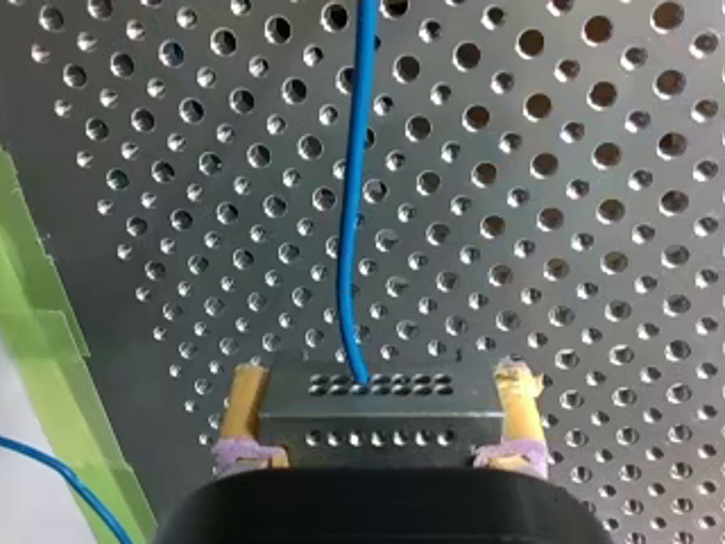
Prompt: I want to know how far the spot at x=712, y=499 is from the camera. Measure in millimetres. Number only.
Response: 285

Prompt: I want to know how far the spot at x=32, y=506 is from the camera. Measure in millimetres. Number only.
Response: 379

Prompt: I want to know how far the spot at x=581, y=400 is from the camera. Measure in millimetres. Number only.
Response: 276

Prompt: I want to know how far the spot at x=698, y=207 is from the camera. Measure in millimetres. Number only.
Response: 230

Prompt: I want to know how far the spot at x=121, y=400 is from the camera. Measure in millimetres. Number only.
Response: 325

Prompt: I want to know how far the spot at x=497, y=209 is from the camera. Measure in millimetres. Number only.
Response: 244

